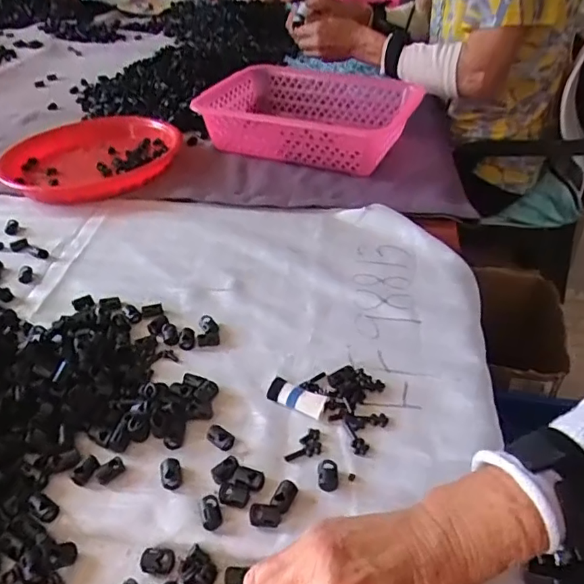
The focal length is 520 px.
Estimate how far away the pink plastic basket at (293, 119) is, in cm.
71.9
